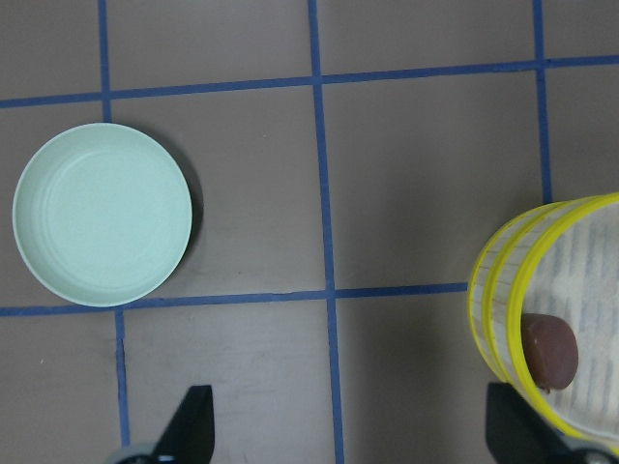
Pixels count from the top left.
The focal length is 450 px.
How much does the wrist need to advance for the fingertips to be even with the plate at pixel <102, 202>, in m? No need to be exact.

0.35 metres

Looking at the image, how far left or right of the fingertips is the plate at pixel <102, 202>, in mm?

251 millimetres to the left

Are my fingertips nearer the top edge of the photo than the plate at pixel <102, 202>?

no

